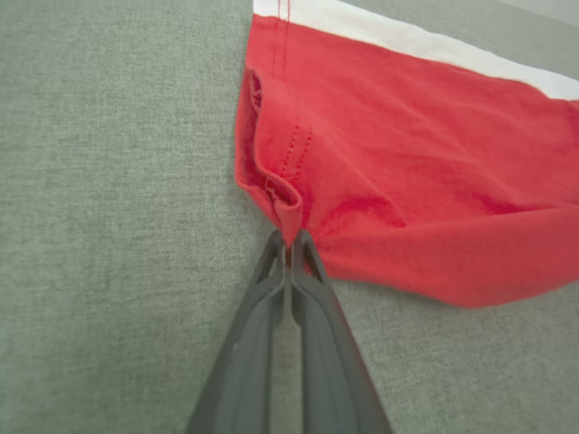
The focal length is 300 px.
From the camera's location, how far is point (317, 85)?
14.1 centimetres

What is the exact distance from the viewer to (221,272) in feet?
0.320

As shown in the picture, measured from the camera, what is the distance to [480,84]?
0.554 ft

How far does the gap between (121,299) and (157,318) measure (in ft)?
0.040

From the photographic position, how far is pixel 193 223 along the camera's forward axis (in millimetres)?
101

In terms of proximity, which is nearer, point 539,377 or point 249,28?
point 539,377

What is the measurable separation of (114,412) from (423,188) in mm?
134

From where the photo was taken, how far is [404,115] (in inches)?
5.61

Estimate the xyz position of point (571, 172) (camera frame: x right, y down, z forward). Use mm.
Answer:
(153, -24, 157)

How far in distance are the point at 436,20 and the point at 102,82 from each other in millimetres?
230

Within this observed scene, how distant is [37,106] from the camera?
0.105 m

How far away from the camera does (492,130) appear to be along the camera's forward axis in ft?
0.510

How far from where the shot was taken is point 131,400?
0.263 ft

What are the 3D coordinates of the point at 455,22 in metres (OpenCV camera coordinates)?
(0.126, -0.149, 0.219)

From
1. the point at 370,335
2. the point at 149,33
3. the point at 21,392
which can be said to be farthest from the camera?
the point at 149,33

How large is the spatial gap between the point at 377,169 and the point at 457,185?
0.123 ft

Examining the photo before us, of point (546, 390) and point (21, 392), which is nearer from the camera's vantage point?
point (21, 392)

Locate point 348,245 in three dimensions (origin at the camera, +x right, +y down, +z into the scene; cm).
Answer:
(2.0, 1.0, 10.4)

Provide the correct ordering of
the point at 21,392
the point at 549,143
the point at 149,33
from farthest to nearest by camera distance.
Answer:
the point at 549,143 → the point at 149,33 → the point at 21,392

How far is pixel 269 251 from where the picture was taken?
90 millimetres

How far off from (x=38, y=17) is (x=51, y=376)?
15.5cm

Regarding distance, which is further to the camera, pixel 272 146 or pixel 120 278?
pixel 272 146

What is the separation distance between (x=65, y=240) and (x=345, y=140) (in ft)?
0.364
